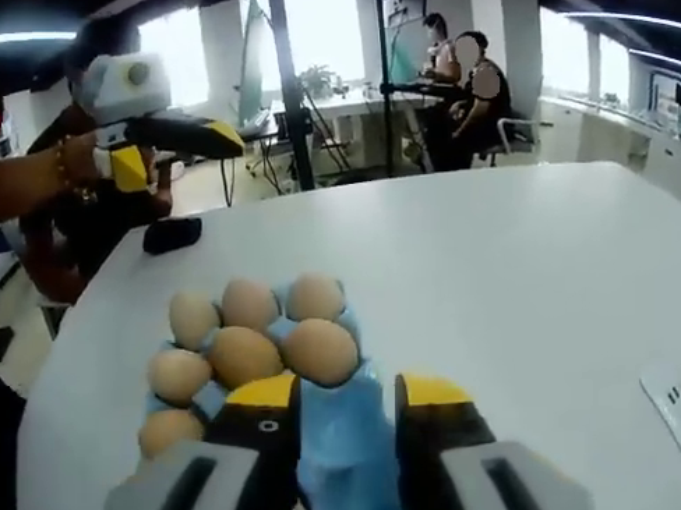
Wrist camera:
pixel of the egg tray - <339, 454>
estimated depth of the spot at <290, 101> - 56.6 cm
